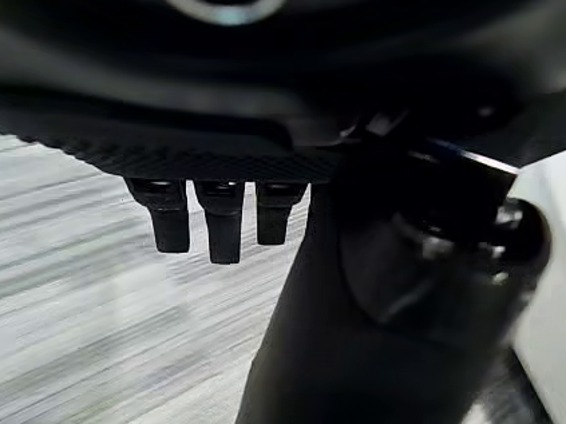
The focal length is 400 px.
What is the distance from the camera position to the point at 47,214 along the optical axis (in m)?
0.587

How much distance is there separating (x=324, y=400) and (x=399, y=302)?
1.06 inches

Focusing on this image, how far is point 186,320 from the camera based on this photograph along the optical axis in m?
0.591

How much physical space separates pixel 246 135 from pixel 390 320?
3.9cm

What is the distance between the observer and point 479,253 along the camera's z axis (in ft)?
0.205

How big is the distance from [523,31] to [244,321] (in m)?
0.600

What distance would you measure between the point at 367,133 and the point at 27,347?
602 mm

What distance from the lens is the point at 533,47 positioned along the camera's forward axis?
0.198 ft

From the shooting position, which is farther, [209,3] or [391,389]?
[391,389]

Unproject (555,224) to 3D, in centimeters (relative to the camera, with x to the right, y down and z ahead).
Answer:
(35.2, 1.7, 53.7)

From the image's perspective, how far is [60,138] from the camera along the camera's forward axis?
6.6cm

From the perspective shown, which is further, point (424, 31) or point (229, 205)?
point (229, 205)

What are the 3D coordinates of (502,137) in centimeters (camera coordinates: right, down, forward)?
(3.7, -1.2, 7.1)

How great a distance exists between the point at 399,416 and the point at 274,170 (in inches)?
2.02

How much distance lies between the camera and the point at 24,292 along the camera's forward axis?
54.0cm

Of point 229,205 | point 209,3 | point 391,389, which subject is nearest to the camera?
point 209,3

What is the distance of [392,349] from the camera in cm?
7.0

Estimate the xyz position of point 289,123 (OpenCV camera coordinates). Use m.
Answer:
(0.001, -0.014, 0.066)

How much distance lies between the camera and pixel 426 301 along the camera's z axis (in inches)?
2.57

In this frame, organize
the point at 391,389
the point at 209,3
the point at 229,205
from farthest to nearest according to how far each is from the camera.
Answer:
the point at 229,205
the point at 391,389
the point at 209,3

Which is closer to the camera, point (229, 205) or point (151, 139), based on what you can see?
point (151, 139)

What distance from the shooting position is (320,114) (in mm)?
64

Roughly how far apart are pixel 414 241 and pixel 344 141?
20 mm
